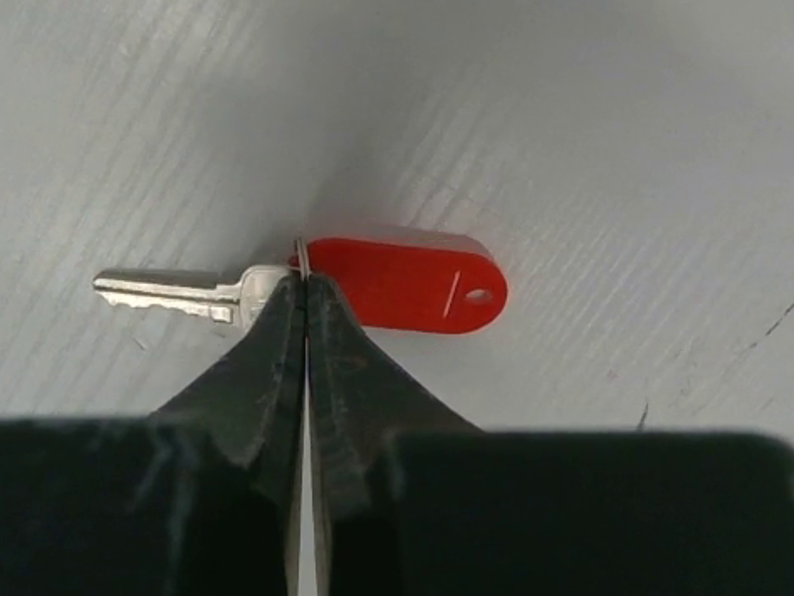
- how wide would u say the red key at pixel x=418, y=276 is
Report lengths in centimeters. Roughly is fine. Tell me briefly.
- The red key at pixel x=418, y=276 measures 2 centimeters across.
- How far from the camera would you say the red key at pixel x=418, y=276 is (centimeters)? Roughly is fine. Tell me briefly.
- The red key at pixel x=418, y=276 lies at roughly 16 centimeters from the camera.
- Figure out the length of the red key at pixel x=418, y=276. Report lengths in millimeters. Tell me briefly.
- The real-world length of the red key at pixel x=418, y=276 comes to approximately 42 millimeters.
